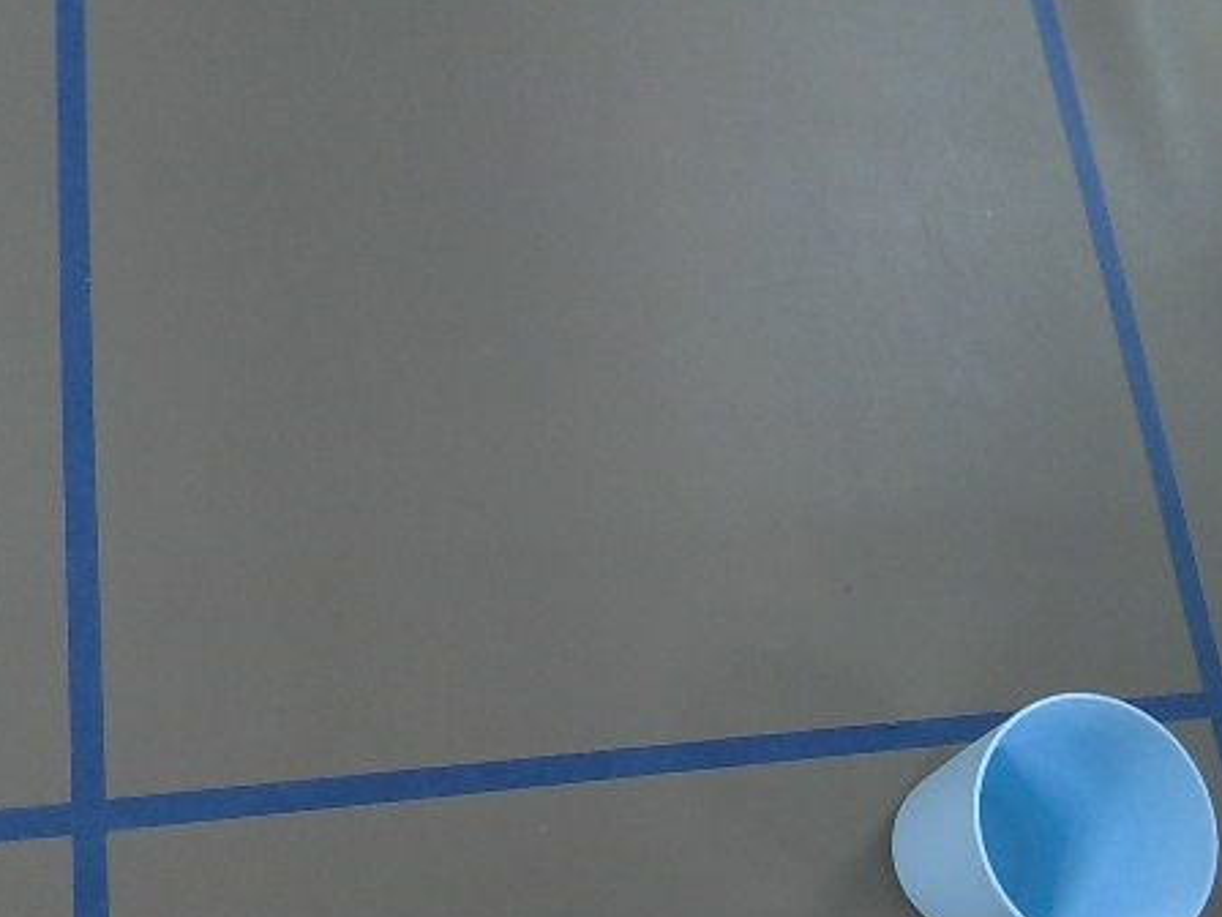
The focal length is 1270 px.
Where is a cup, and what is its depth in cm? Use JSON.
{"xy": [1065, 839], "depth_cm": 43.5}
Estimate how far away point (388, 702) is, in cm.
42.4
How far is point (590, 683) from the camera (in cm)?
43.8
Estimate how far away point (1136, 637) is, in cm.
48.3
